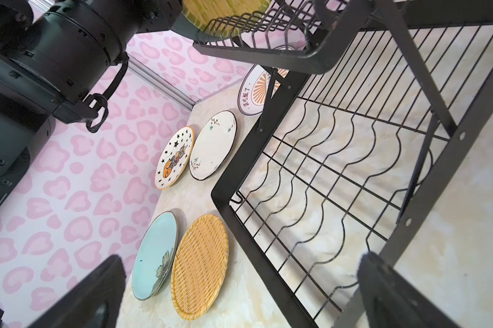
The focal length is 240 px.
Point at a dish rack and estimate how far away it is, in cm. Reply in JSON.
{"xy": [382, 144], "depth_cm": 31.7}
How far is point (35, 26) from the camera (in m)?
0.174
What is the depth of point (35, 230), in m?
0.651
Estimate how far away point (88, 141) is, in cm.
76.6
